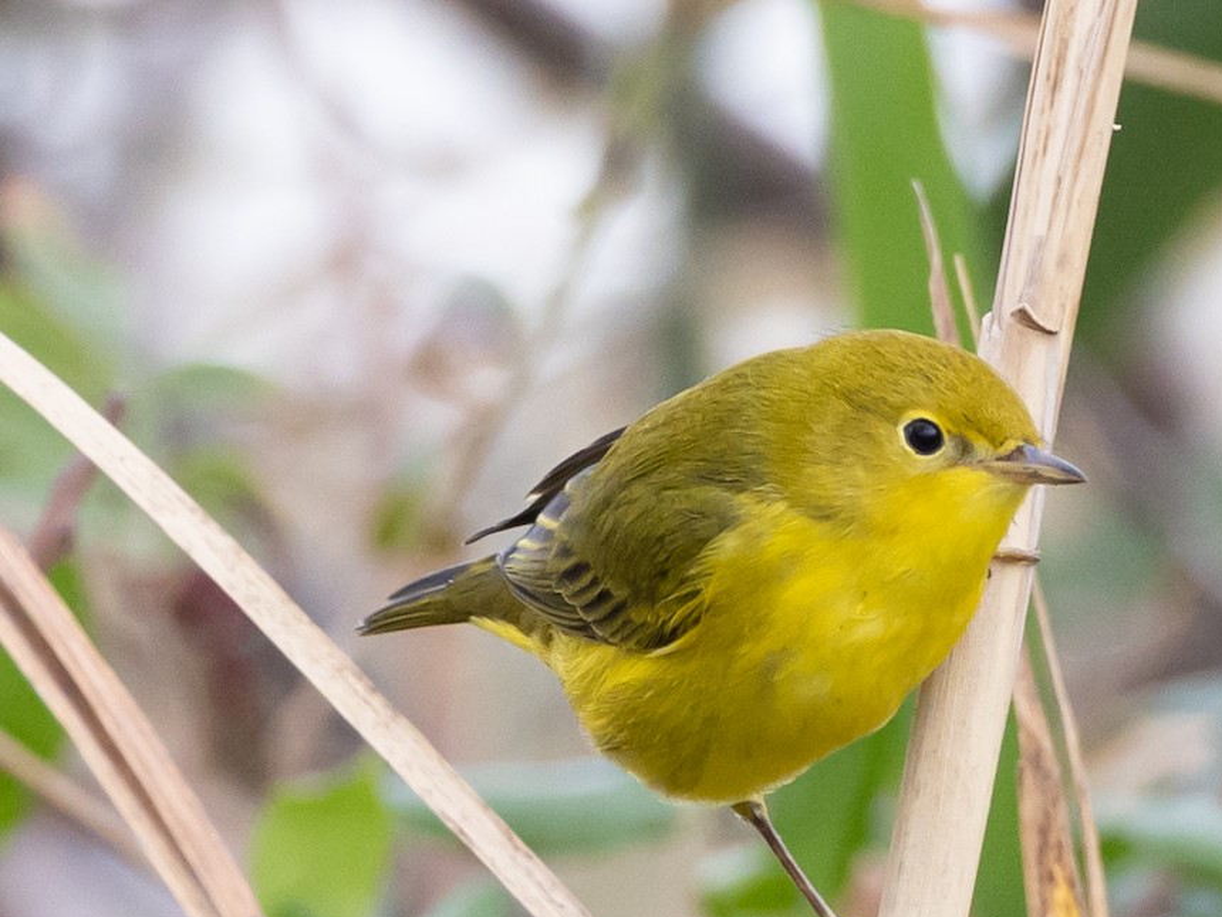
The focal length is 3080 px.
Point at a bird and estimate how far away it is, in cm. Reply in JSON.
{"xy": [762, 570], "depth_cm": 38.2}
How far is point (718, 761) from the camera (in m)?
0.39
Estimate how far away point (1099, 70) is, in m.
0.33
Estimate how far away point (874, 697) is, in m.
0.36
